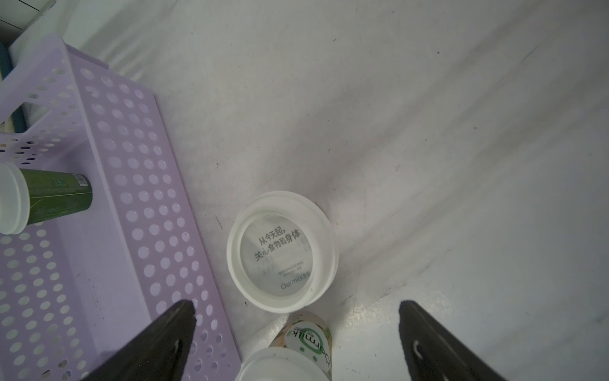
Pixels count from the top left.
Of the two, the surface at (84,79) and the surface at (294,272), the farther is the surface at (84,79).
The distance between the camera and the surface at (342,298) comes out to 20 centimetres.
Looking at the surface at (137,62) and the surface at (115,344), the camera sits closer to the surface at (137,62).
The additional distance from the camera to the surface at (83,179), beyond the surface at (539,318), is 12 centimetres.
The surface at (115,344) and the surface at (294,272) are 33 centimetres apart.
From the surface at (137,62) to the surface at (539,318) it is 44 centimetres.
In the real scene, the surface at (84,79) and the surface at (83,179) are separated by 17 centimetres, point to point.
